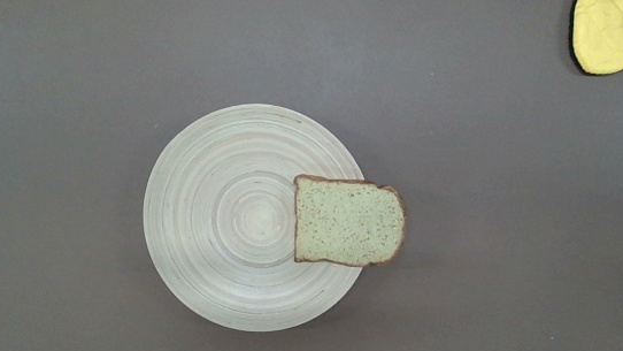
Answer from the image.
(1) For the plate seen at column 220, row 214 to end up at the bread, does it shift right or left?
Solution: right
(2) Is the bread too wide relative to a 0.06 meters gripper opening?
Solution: Yes.
